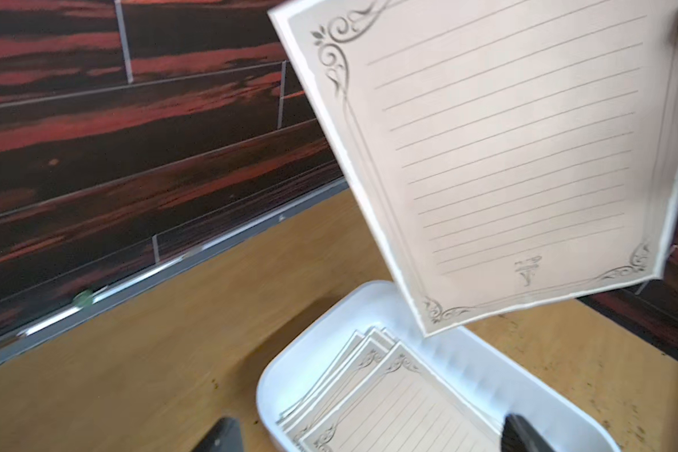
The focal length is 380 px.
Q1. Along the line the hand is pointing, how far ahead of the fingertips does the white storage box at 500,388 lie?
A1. 10.7 inches from the fingertips.

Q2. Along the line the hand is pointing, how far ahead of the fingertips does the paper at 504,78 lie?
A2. 5.2 inches from the fingertips.

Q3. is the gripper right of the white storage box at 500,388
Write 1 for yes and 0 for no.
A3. 0

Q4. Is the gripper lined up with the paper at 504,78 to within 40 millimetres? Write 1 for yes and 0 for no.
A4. 0

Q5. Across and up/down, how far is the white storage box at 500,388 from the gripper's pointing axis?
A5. Shift 6.7 inches right and 12.0 inches down.

